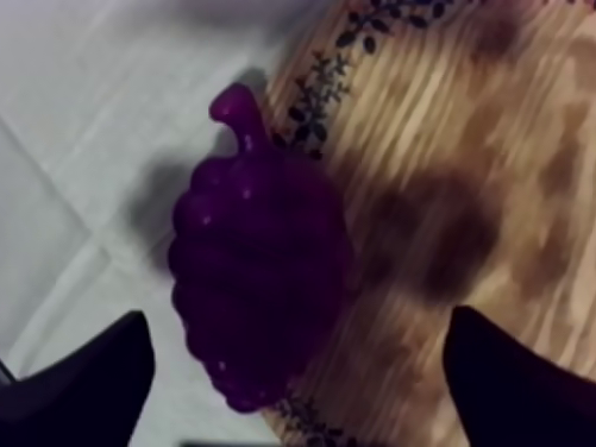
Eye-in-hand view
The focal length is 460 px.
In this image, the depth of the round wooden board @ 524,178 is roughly 18 centimeters.
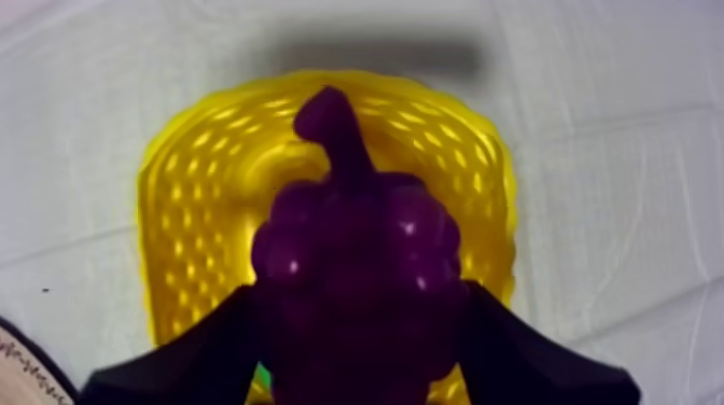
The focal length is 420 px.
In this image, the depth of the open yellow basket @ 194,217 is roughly 20 centimeters.
